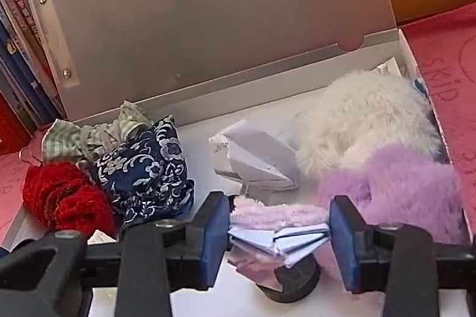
### To place the white plush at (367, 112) at the paper at (247, 156), which direction across the image would it travel, left or right?
1: right
2: left
2

### Given a maximum jaw aperture of 0.06m, is the paper at (247, 156) narrow enough to be grasped between the jaws?
1: Yes
2: No
1

